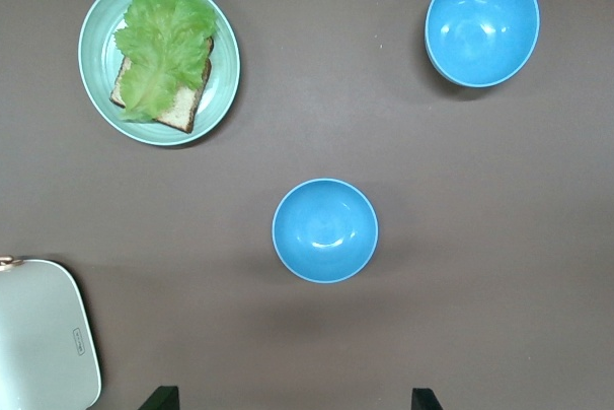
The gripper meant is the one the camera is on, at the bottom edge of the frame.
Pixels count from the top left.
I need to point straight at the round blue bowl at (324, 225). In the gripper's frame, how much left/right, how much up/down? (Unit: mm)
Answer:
It's 13 mm to the right and 59 mm up in the gripper's frame.
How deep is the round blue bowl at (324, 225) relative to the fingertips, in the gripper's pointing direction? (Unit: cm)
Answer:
Something like 37.8 cm.
